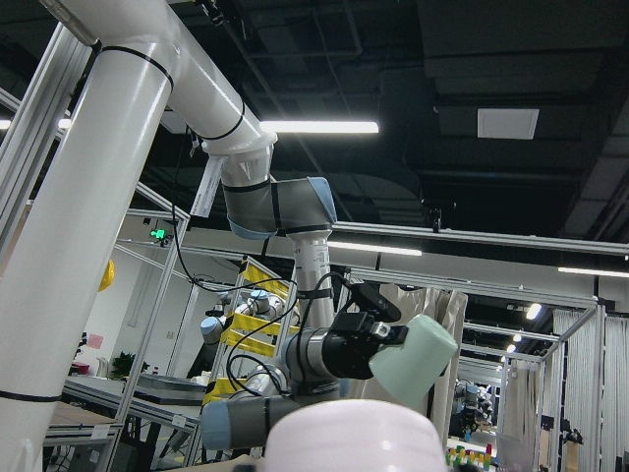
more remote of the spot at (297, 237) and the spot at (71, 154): spot at (297, 237)
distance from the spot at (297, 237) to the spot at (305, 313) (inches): 6.9
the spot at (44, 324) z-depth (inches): 23.0
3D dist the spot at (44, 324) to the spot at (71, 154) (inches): 9.3
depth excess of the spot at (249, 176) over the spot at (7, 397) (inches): 18.6
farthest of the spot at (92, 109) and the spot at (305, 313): spot at (305, 313)
